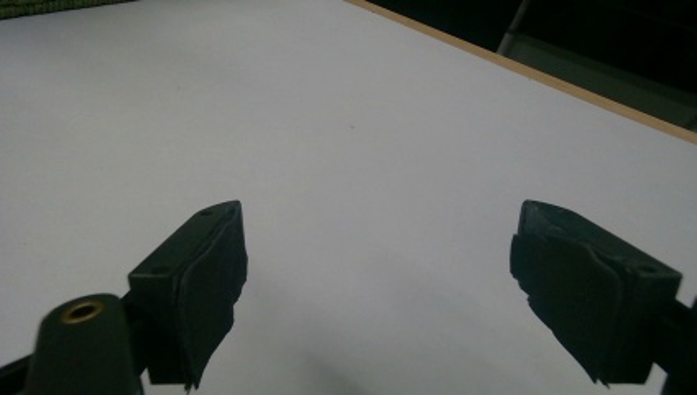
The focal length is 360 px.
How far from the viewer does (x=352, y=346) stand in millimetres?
141

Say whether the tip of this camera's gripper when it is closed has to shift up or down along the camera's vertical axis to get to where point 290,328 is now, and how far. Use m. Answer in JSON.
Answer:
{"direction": "down", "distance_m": 0.045}

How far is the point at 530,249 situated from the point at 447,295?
0.282 feet

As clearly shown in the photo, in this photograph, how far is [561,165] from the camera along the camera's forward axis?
10.40 inches

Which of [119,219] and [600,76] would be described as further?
[600,76]

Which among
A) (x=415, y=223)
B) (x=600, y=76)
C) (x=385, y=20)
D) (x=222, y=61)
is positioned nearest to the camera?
(x=415, y=223)

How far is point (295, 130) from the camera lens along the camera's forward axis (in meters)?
0.234

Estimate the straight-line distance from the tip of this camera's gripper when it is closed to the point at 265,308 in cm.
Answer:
6.6

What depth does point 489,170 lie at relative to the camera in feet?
0.798

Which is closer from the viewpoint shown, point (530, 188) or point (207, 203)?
point (207, 203)

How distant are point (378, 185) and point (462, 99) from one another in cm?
15.3

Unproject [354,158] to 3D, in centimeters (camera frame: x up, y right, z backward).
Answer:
(2.4, 0.4, -22.5)

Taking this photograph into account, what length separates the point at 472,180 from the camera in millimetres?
232

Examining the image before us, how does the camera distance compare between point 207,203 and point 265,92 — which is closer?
point 207,203

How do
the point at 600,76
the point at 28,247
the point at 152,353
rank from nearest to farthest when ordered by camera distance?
1. the point at 152,353
2. the point at 28,247
3. the point at 600,76

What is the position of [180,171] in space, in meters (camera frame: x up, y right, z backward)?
(0.013, -0.089, -0.190)

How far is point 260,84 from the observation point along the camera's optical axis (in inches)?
10.51

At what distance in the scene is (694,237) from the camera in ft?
0.757

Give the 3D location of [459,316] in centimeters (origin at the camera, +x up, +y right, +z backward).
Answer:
(-5.4, 5.0, -15.9)

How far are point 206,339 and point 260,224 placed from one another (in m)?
0.106

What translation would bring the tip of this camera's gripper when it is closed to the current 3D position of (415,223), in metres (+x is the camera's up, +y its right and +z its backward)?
(-0.008, 0.028, -0.083)

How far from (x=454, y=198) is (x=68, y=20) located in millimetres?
328

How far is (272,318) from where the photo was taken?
14.3cm

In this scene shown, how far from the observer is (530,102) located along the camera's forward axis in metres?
0.332

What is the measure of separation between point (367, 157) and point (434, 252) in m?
0.077

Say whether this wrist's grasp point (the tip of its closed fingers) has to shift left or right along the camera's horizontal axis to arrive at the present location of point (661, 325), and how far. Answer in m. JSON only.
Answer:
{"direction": "right", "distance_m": 0.047}

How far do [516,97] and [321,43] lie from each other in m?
0.192
